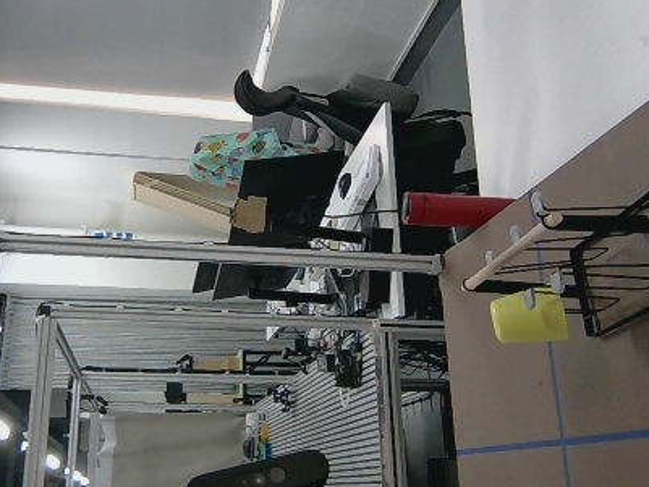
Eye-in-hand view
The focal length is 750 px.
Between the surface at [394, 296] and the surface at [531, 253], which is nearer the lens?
the surface at [531, 253]
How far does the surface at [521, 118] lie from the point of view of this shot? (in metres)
1.50 m
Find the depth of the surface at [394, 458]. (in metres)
2.05 m
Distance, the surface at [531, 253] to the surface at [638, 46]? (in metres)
0.35 m
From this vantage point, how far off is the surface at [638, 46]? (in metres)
1.16 m
